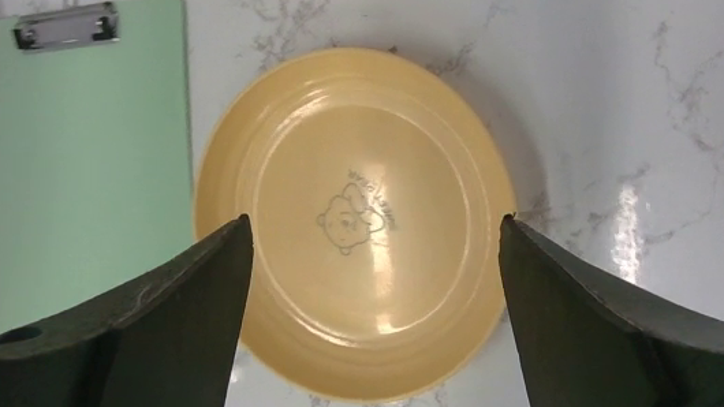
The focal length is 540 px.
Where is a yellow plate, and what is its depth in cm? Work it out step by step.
Location: (366, 176)
Edges: (291, 61), (430, 386)
Apparent size = sqrt((430 - 291)^2 + (386 - 61)^2) = 353 px
True size ≈ 19.3 cm
Depth = focal length * true size / apparent size = 540 * 19.3 / 353 = 29.5 cm
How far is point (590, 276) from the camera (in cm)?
10.0
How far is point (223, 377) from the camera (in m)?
0.12
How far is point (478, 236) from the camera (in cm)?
28.8
